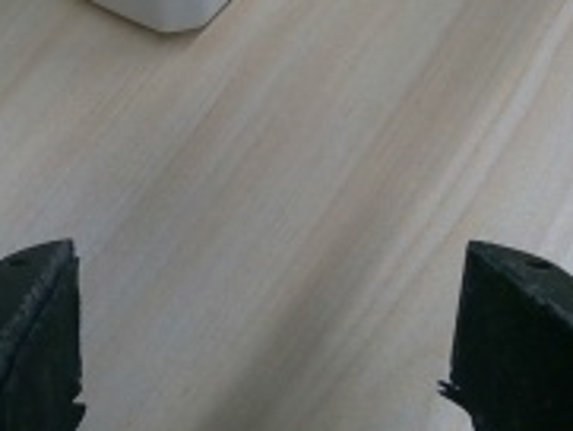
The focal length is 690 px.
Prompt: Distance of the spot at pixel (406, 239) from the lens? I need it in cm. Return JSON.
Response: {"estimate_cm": 17}

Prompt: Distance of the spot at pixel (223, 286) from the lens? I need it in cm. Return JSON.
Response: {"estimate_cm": 16}

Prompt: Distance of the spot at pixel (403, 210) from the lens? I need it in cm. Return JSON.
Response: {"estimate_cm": 17}

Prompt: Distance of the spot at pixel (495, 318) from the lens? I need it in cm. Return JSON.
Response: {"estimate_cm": 9}

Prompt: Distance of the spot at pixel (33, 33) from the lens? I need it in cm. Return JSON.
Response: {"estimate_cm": 18}

